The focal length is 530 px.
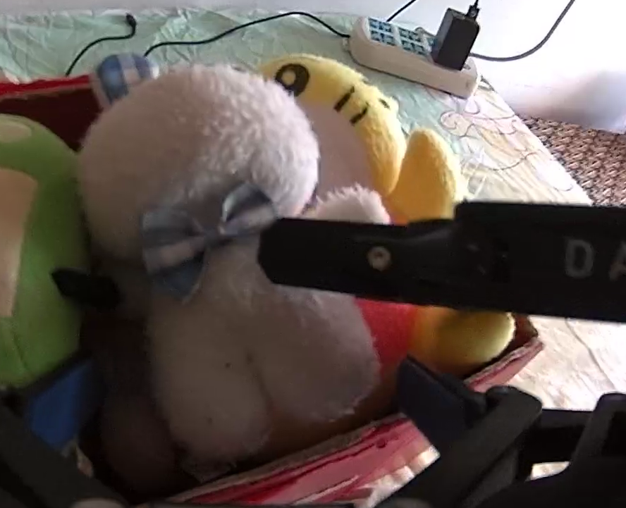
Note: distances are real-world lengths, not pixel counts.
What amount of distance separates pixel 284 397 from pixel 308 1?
63.2 centimetres

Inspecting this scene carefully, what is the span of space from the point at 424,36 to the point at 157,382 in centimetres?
62.5

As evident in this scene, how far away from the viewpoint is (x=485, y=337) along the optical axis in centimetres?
17.7

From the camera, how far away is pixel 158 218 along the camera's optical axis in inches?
5.48

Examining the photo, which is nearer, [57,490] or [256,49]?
[57,490]

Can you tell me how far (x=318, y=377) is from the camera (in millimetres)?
147

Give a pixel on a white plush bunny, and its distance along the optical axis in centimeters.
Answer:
(209, 201), 14.3 centimeters

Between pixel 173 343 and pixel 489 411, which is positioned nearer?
pixel 489 411

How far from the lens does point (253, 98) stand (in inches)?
5.90

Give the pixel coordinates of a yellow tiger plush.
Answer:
[350,116]

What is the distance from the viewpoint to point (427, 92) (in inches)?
23.77

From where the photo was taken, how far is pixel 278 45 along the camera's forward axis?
22.64 inches

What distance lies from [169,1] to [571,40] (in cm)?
79.8

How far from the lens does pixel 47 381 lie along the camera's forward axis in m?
0.107

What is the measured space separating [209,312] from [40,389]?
0.180 feet

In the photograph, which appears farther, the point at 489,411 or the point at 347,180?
the point at 347,180

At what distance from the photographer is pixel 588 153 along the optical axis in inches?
38.14

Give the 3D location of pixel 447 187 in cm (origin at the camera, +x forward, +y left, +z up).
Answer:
(21.2, -5.6, 2.7)

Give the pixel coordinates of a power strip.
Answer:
[407,56]

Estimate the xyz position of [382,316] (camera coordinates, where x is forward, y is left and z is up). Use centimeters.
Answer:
(17.9, -2.4, -2.1)
